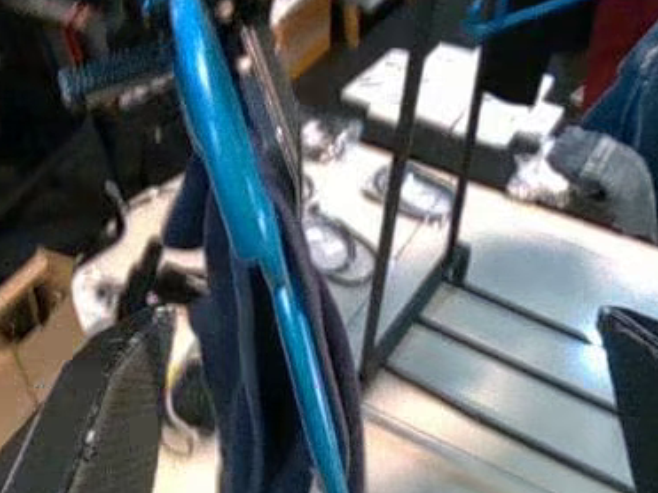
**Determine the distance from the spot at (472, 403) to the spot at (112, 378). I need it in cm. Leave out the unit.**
91.4

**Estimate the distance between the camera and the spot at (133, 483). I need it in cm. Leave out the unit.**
9.0

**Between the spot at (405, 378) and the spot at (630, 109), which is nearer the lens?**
spot at (630, 109)

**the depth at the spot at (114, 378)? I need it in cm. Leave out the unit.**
8.8

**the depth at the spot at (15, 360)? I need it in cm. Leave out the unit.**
87.8

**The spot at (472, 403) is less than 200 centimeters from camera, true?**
yes

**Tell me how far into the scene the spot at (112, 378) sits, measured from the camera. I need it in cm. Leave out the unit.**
8.8

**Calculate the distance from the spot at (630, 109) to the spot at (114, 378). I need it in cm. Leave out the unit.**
41.3

